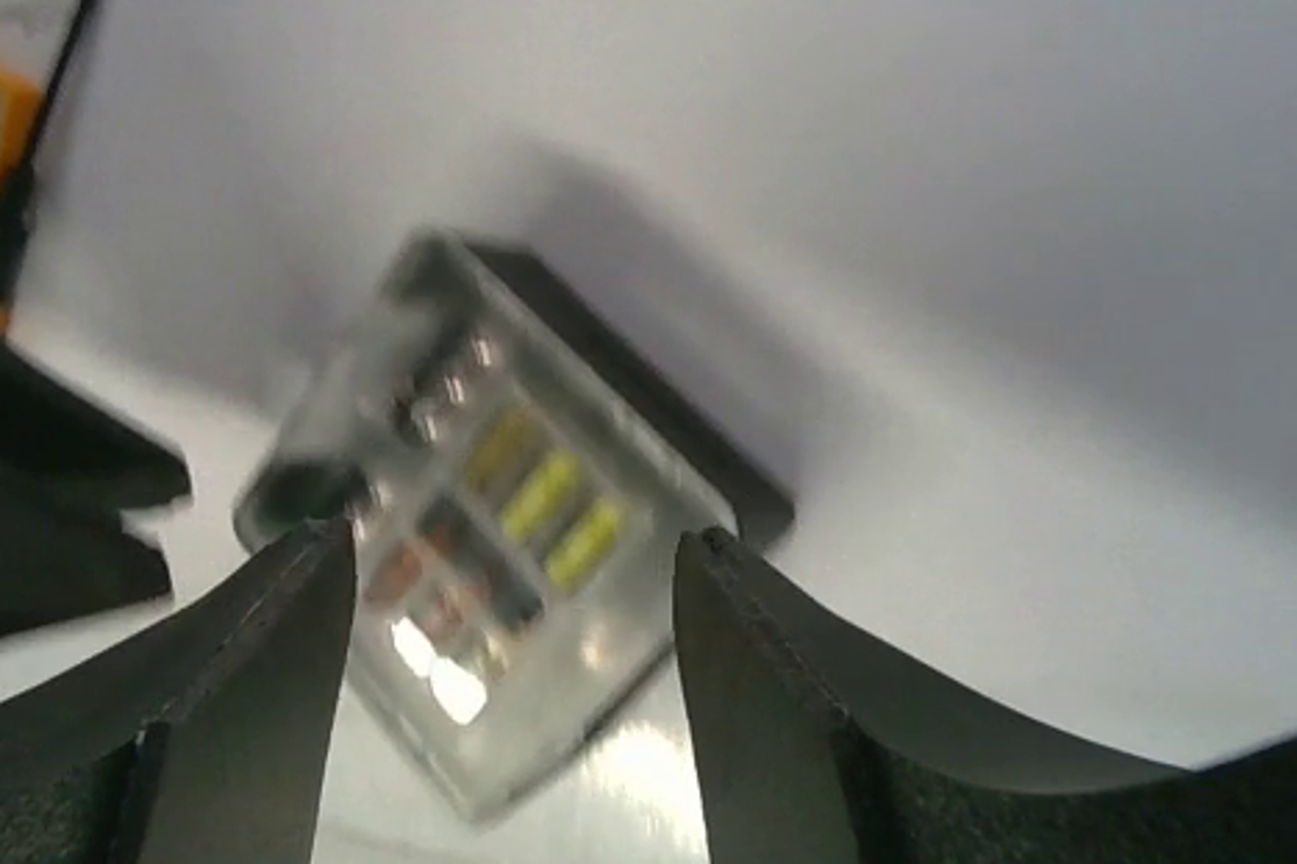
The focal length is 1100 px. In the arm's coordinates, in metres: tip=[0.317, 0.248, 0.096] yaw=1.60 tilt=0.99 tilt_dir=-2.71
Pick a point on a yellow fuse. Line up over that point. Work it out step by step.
Yellow fuse: pixel (595, 532)
Spot straight below the gripper: (655, 515)
Gap right in the image ~ -0.012 m
Gap up in the image ~ -0.004 m
Image right, in the arm's axes = (cos(yaw), sin(yaw)) = (cos(1.60), sin(1.60)) = (-0.029, 1.000)
Image up, in the arm's axes = (-sin(yaw), cos(yaw)) = (-1.000, -0.029)
Move = gap right * image right + gap up * image up = -0.012 * (-0.029, 1.000) + (-0.004) * (-1.000, -0.029) = (0.004, -0.012) m
Goal = tip + move = (0.317, 0.248) + (0.004, -0.012) = (0.321, 0.236) m
Distance to move = sqrt(0.004**2 + (-0.012)**2) = 0.013 m
Lined up already (within 0.02 m)? 0.013 < 0.02, so yes
